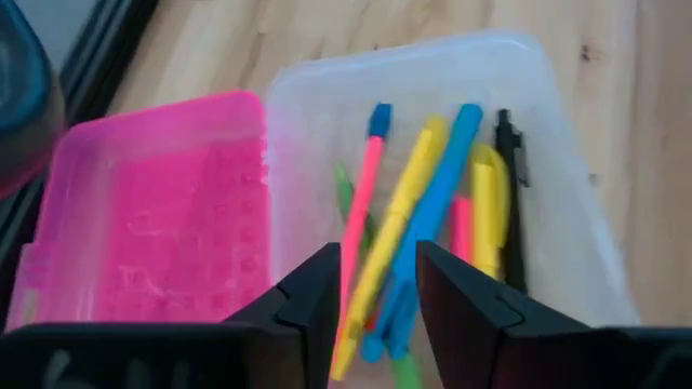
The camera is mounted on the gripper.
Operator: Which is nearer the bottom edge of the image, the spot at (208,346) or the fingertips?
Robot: the spot at (208,346)
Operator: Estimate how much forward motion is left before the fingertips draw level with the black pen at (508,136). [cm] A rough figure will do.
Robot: about 7 centimeters
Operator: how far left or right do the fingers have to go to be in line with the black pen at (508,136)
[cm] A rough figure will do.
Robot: right: 7 centimeters
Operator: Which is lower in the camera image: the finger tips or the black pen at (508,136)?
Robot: the finger tips
